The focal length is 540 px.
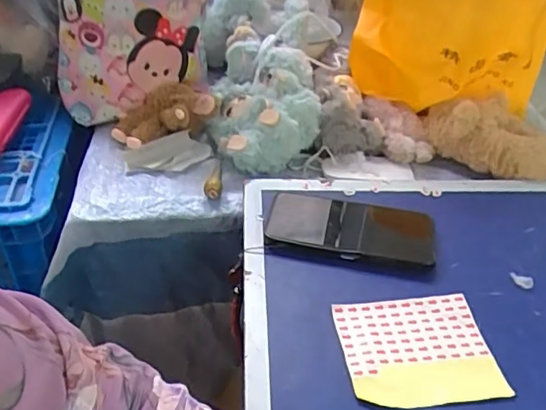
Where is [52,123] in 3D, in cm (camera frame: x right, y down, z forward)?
(-29.2, -10.8, 70.9)

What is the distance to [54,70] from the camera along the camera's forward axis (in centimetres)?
74.0

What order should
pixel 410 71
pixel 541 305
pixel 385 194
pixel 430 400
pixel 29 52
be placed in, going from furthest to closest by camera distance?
pixel 29 52, pixel 410 71, pixel 385 194, pixel 541 305, pixel 430 400

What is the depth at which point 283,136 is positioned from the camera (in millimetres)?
630

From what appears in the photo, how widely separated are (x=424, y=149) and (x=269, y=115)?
0.669 feet

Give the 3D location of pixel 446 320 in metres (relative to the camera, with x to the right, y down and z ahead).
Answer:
(0.149, 0.099, 0.465)

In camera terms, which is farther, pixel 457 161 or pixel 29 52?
pixel 29 52

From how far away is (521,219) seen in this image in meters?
0.570

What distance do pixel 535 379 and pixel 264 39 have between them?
1.715 feet

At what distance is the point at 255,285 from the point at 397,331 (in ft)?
0.427

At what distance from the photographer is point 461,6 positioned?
21.69 inches

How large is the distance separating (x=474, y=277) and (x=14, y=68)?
2.145 ft

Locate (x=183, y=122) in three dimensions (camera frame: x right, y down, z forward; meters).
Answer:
(-0.109, -0.100, 0.651)

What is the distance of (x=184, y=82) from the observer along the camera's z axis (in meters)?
0.706

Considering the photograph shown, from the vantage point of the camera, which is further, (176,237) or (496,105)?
(496,105)

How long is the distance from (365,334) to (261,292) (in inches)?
3.83

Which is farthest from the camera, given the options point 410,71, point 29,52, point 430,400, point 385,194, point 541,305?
point 29,52

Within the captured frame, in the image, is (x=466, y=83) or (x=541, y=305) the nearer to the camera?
(x=541, y=305)

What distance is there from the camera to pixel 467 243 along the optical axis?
1.757ft

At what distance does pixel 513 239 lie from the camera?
21.34 inches

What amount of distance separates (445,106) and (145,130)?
37.3 centimetres

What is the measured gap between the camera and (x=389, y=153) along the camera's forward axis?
2.231ft

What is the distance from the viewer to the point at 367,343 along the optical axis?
0.445 m
